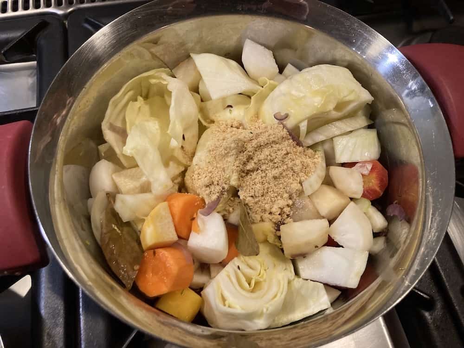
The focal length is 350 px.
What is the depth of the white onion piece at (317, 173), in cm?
22.7
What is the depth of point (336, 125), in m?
0.245
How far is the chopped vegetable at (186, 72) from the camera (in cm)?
25.7
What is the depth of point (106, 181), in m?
0.223
